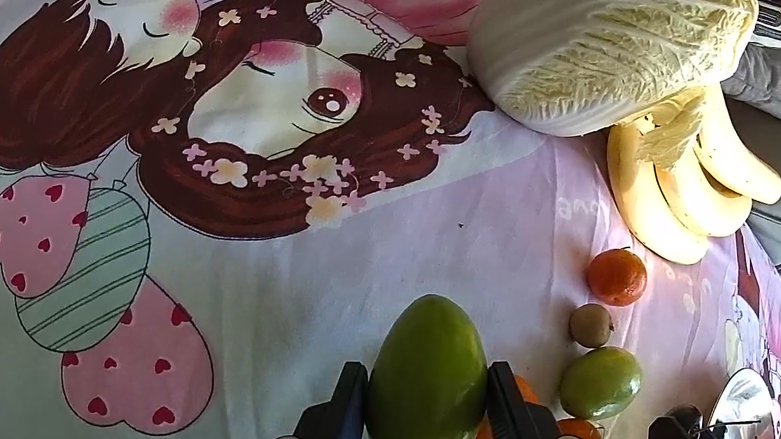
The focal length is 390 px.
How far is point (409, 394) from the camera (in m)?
0.104
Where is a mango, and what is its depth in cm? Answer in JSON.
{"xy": [428, 382], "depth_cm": 10.4}
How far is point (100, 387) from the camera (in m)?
0.106
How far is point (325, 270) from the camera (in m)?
0.159
